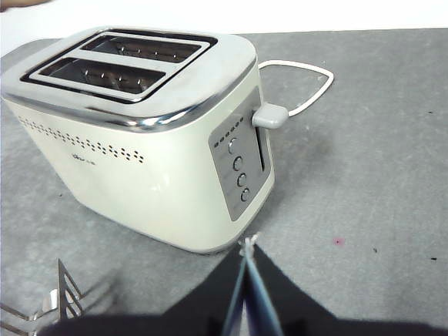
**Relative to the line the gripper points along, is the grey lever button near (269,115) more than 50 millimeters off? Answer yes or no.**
no

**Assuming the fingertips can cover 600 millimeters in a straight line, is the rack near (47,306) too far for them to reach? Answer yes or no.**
no

